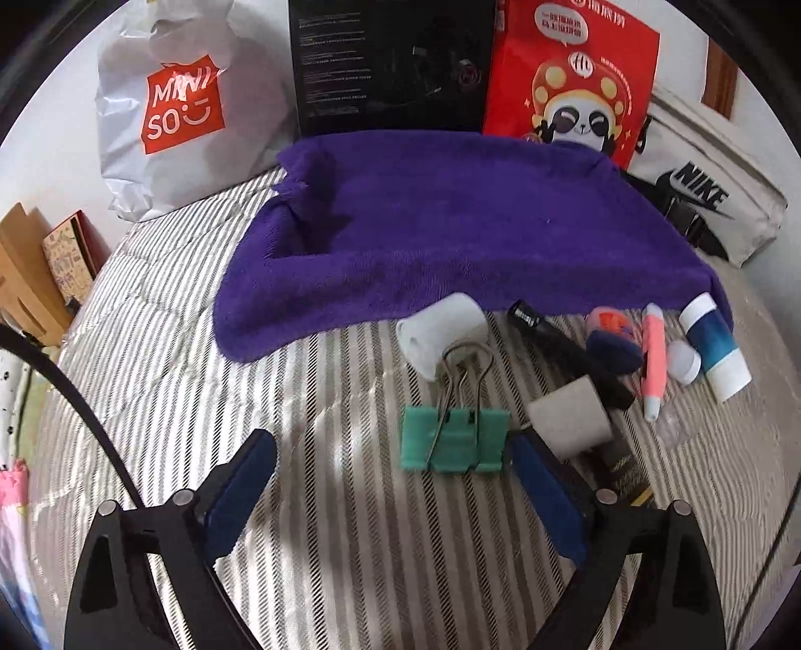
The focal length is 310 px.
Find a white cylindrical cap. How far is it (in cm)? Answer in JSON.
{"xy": [443, 333], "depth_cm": 12.3}
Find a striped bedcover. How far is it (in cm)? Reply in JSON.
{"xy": [201, 400], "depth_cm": 13.1}
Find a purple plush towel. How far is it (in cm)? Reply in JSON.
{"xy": [451, 235], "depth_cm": 19.3}
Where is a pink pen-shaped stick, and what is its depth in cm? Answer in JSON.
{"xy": [656, 360], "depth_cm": 13.1}
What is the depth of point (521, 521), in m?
0.102
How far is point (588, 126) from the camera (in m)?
0.243
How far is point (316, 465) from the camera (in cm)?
11.7
